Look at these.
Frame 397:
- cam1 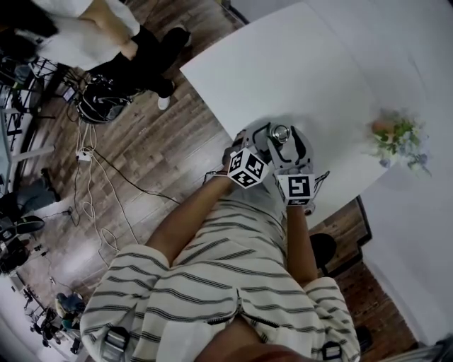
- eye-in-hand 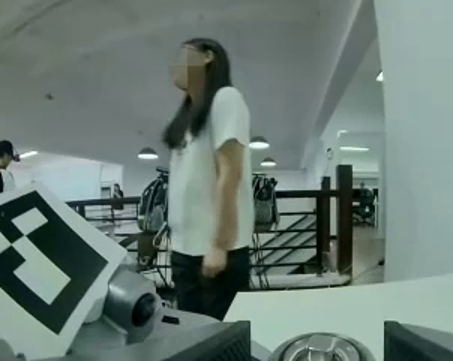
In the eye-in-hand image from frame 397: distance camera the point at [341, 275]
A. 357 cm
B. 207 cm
B
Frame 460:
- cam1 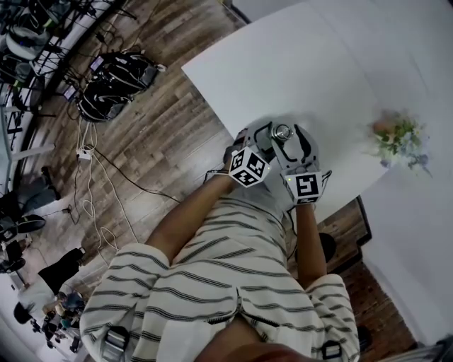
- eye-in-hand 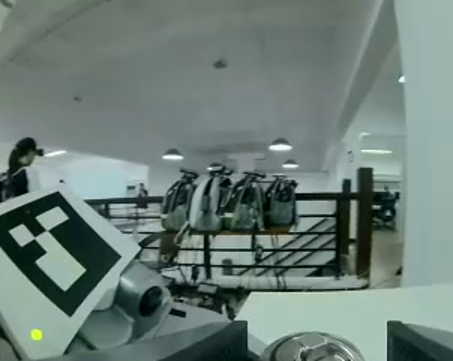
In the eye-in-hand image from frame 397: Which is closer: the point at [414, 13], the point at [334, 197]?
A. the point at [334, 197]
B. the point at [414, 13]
B
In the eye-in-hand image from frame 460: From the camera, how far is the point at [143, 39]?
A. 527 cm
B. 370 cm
B
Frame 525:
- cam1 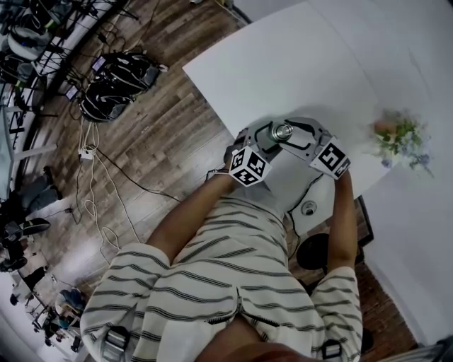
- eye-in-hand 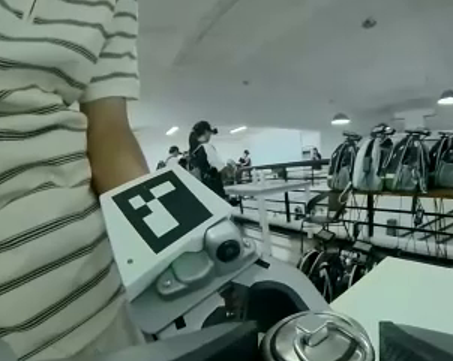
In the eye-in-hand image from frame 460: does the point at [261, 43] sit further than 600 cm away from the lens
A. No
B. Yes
A
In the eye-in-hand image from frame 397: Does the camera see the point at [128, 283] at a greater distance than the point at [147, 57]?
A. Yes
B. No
B
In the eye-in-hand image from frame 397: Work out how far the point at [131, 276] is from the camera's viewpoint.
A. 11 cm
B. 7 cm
A
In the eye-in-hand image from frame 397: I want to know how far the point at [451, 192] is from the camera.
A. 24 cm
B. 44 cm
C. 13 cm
B
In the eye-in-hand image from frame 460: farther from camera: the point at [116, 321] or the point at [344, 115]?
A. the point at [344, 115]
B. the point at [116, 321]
A
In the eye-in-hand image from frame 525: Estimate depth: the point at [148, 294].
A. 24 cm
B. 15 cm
B
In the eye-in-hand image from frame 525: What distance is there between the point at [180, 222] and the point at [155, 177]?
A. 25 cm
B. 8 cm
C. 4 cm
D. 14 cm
C
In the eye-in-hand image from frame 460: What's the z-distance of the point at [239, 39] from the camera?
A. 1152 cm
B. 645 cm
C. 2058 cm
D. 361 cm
D
